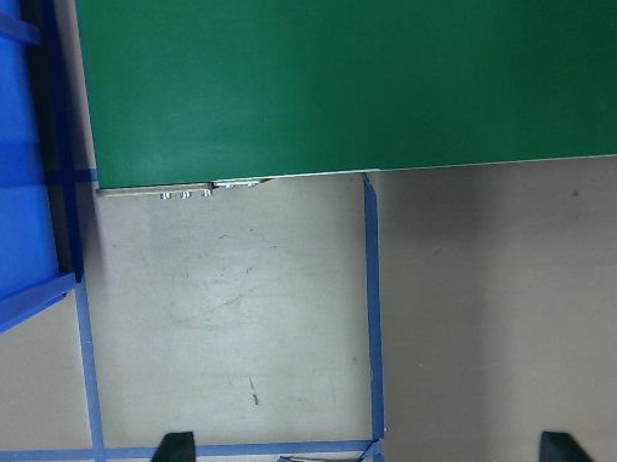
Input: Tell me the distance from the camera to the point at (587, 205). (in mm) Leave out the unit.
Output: 434
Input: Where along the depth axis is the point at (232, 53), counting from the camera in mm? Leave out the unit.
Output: 366
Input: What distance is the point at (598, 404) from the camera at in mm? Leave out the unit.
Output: 457
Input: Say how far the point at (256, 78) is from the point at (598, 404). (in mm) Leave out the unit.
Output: 377
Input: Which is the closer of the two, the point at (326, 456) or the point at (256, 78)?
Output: point at (256, 78)
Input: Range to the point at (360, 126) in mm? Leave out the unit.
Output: 367
